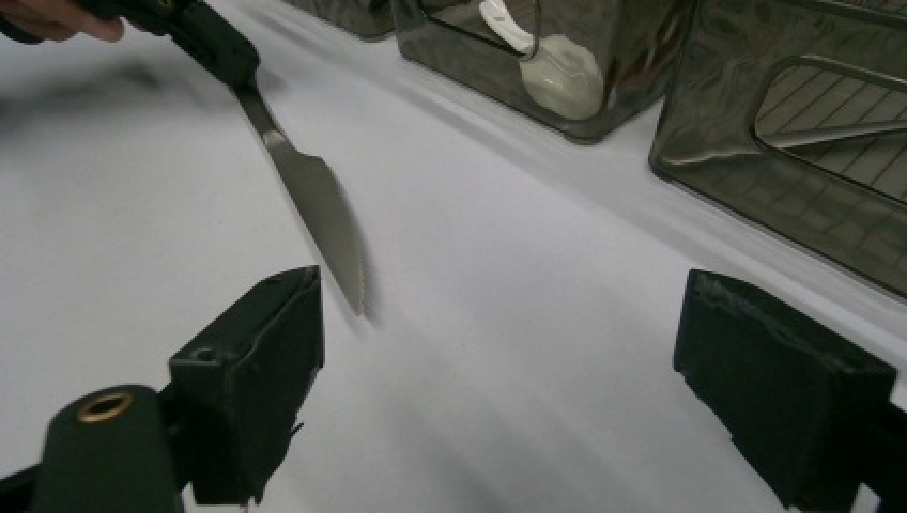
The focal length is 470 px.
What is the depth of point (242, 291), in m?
0.174
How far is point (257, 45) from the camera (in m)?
0.325
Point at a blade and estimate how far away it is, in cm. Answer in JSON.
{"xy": [306, 176], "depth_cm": 21.7}
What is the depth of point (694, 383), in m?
0.091
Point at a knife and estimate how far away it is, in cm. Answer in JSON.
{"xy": [206, 37], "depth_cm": 24.3}
